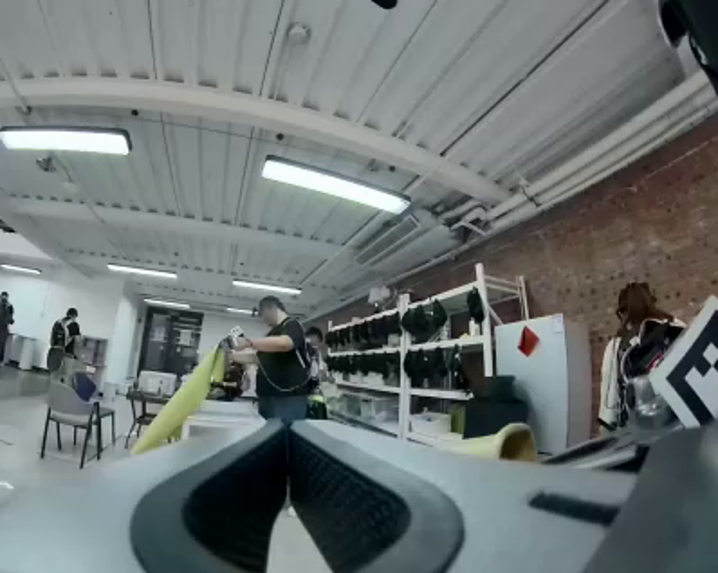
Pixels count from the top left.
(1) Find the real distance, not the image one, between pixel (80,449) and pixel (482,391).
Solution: around 374.5 cm
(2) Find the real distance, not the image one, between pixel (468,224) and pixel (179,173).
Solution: around 291.9 cm
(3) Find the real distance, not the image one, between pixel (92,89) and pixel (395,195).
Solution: around 236.7 cm
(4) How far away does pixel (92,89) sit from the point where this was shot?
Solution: around 97.9 cm
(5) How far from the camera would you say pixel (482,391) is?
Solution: around 183.9 cm
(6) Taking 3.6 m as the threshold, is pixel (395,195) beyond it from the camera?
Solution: no
